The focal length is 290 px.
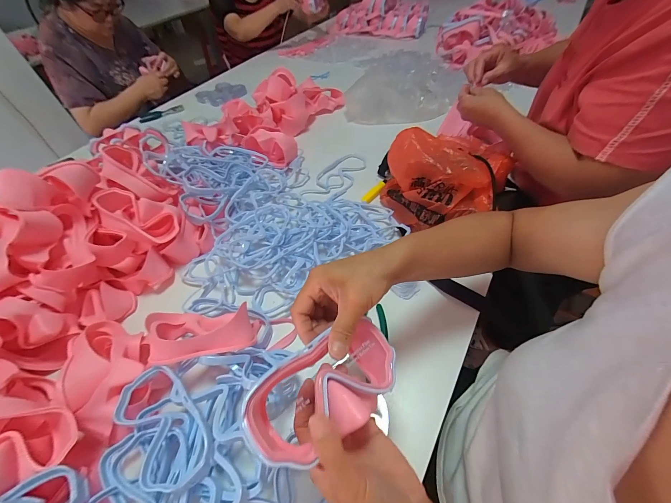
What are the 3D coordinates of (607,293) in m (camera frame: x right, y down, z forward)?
(0.207, 0.032, 0.219)

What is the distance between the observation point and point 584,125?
0.410 metres

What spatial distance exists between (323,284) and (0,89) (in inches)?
79.41

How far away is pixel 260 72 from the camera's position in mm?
1212

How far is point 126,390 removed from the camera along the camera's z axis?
367mm

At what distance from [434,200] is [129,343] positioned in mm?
529

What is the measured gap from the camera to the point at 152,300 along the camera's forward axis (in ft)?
1.724

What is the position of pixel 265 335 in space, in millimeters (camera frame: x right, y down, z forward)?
(-110, 132, 450)

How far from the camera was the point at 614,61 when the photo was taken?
1.243ft

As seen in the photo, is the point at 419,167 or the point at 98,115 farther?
the point at 98,115

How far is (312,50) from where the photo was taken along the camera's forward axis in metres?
1.332

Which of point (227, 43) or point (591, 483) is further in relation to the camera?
point (227, 43)

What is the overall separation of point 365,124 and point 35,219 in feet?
2.546

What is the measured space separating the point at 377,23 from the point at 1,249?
1590 millimetres

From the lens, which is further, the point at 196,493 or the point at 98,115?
the point at 98,115

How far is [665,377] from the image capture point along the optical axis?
15.8 cm

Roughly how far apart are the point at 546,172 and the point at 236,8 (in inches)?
64.09

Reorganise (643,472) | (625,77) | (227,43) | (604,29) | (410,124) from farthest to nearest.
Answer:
1. (227,43)
2. (410,124)
3. (604,29)
4. (625,77)
5. (643,472)

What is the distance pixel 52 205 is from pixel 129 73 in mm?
1005

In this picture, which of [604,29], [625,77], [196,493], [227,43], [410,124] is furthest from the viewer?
[227,43]

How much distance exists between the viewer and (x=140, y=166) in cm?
60.7

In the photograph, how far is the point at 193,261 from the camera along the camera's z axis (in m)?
0.570

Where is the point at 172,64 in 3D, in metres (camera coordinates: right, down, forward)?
(-0.669, -0.769, 1.181)
